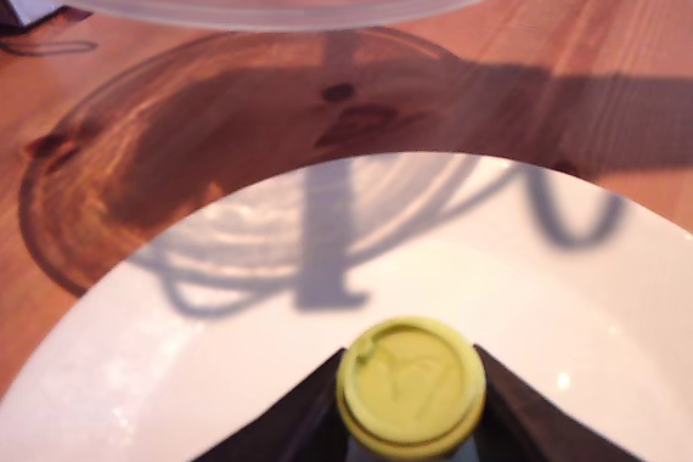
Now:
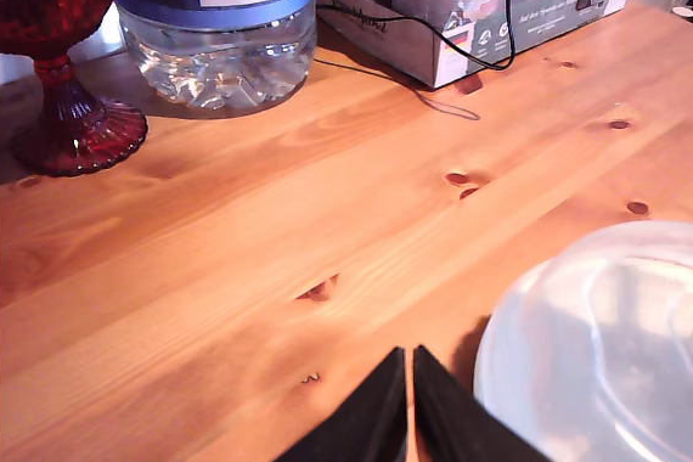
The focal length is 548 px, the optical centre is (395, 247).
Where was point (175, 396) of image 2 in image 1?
out of view
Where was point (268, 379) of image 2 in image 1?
out of view
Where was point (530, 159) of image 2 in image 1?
[173, 79]
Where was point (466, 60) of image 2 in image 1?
out of view
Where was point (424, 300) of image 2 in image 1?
out of view
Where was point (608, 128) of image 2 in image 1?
hidden
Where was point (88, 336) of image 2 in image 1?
out of view
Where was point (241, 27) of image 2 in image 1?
out of view
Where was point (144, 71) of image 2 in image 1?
out of view
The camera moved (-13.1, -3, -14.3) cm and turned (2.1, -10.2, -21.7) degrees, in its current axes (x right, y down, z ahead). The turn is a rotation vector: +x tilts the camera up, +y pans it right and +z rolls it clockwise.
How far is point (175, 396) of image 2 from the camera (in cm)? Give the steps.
In image 1: out of view, so can't triangulate
Depth by eye ≈ 27.7 cm
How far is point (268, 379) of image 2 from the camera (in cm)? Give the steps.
In image 1: out of view, so can't triangulate
Depth by eye ≈ 28.6 cm
